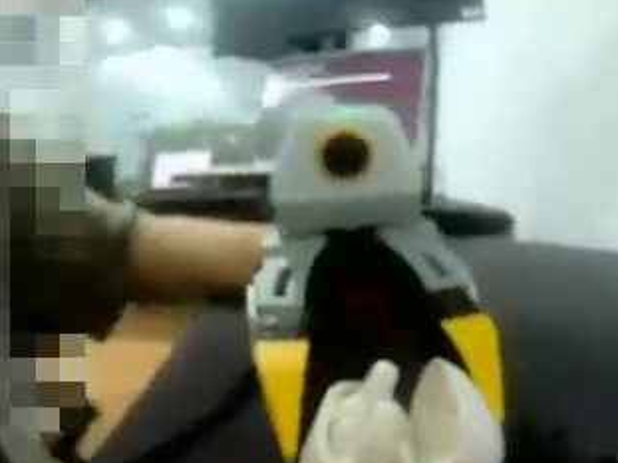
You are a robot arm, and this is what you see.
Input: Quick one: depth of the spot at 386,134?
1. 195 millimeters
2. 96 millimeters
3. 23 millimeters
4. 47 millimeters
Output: 1
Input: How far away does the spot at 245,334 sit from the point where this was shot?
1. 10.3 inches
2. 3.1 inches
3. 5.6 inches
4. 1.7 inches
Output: 1
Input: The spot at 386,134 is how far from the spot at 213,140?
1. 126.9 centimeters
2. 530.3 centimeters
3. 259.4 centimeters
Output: 3
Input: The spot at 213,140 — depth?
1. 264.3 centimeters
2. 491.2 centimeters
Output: 1
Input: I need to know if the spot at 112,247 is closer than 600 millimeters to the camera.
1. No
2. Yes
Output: 2
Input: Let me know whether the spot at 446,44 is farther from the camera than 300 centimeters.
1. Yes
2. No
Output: 2
